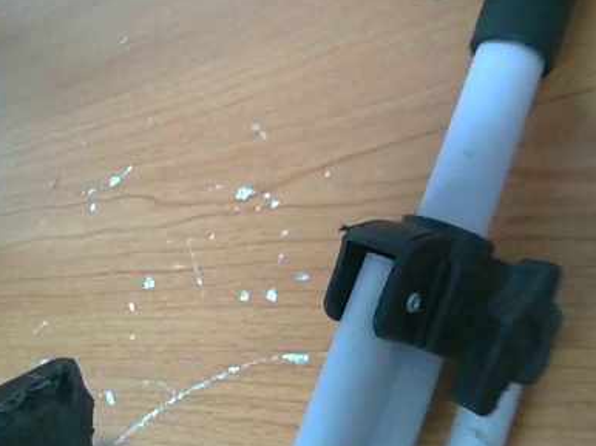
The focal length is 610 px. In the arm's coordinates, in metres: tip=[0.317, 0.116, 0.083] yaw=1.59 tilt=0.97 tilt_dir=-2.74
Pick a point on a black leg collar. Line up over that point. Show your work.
Black leg collar: pixel (439, 298)
Going straight down, the gripper lands at: (467, 402)
Offset right in the image ≈ -0.004 m
Offset up in the image ≈ 0.022 m
Image right, in the arm's axes = (cos(yaw), sin(yaw)) = (cos(1.59), sin(1.59)) = (-0.019, 1.000)
Image up, in the arm's axes = (-sin(yaw), cos(yaw)) = (-1.000, -0.019)
Move = offset right × image right + offset up × image up = -0.004 × (-0.019, 1.000) + 0.022 × (-1.000, -0.019) = (-0.022, -0.004) m
New position = tip + move = (0.317, 0.116) + (-0.022, -0.004) = (0.295, 0.112) m
Length of the move = √((-0.022)² + (-0.004)²) = 0.022 m
Lined up to begin with (within 0.02 m)? 0.022 ≥ 0.02, so no
